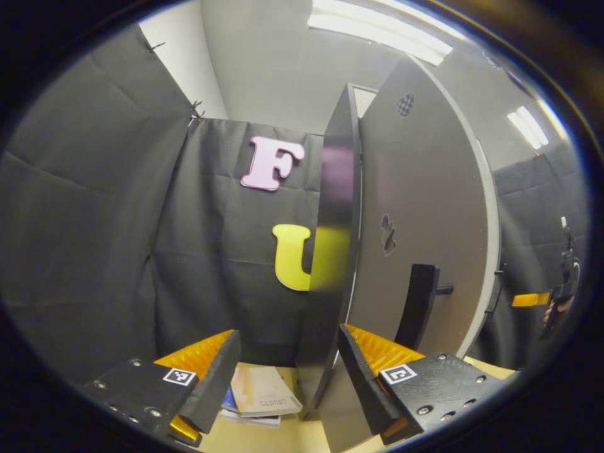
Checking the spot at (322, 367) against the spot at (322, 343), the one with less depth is the spot at (322, 367).
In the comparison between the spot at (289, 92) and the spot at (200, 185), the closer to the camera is the spot at (200, 185).
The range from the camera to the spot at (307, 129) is 2530 millimetres.
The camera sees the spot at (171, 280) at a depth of 672 millimetres.
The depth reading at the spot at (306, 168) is 1023 millimetres.
